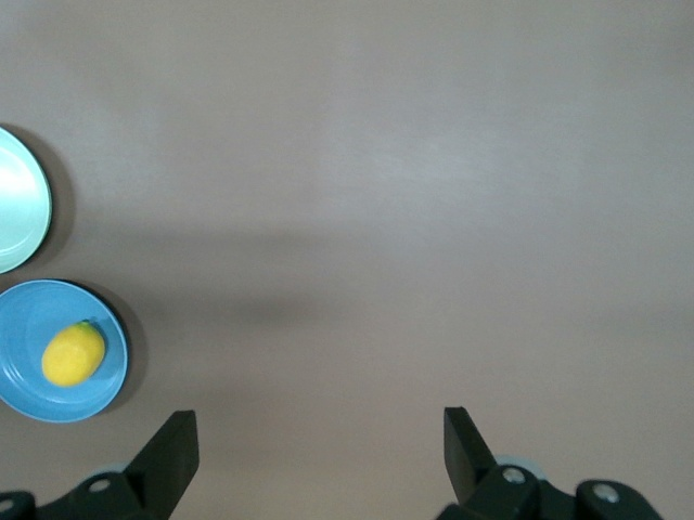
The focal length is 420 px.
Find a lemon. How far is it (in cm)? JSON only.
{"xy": [73, 354], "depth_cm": 51.3}
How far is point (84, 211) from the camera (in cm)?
54.4
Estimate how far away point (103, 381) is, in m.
0.57
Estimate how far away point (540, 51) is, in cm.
50.3
